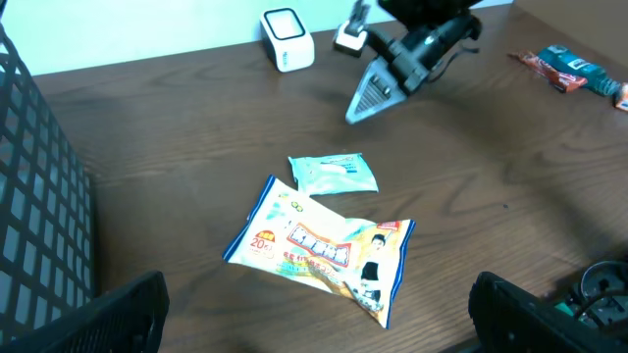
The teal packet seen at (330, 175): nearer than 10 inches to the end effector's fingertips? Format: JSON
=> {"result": false}
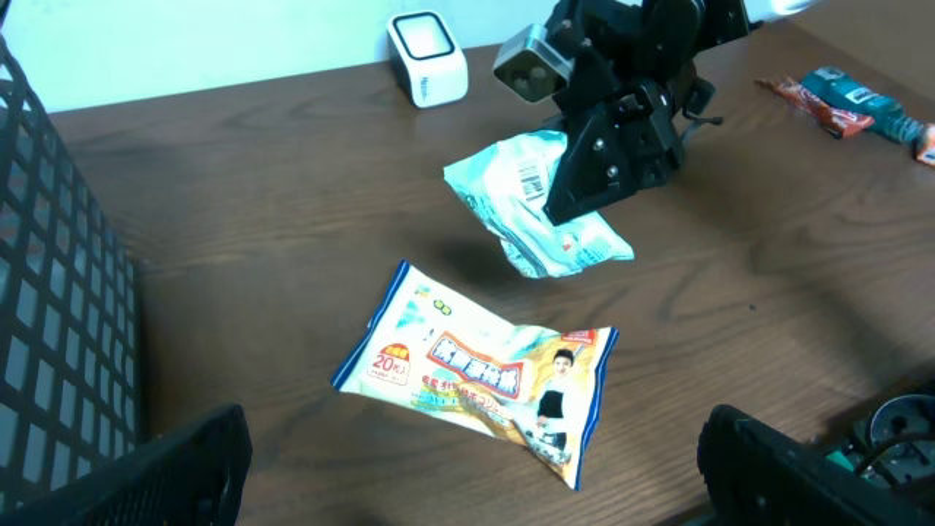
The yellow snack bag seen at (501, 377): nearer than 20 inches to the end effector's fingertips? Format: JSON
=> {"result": true}
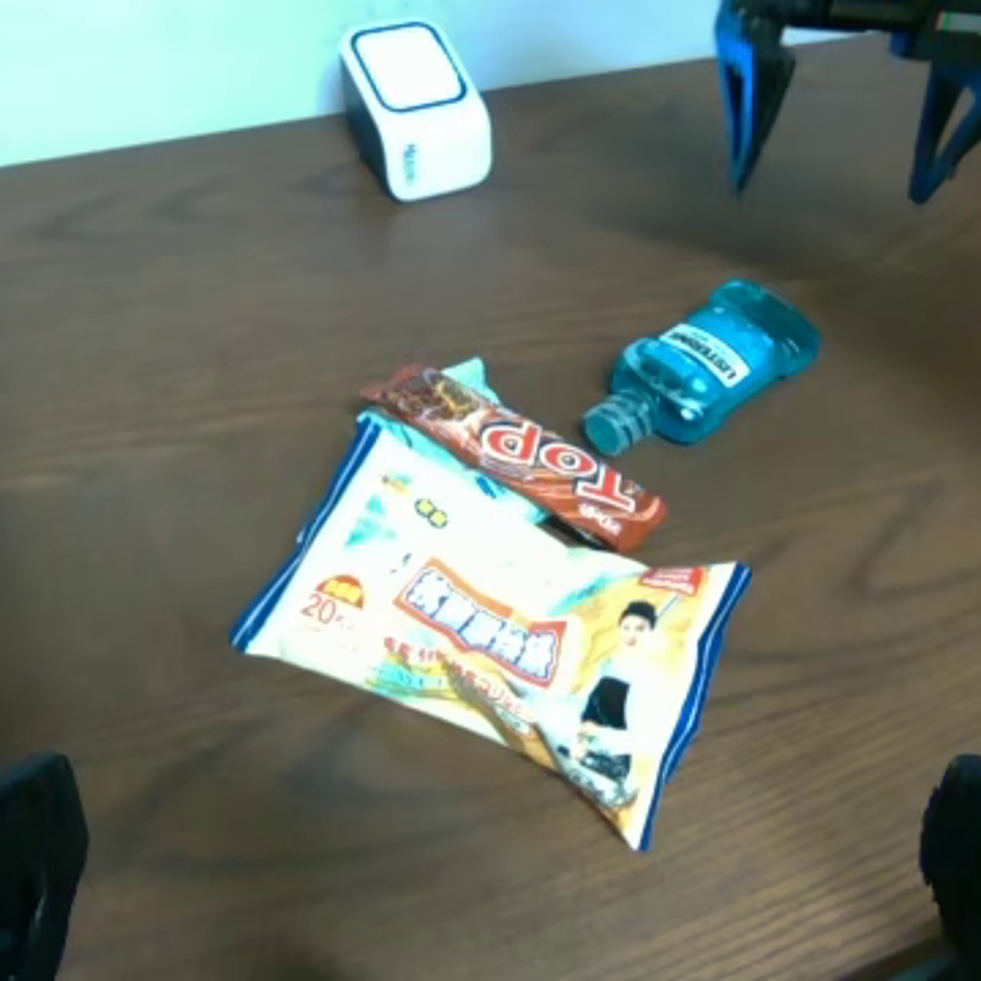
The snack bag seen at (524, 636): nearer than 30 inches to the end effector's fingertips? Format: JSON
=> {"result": true}
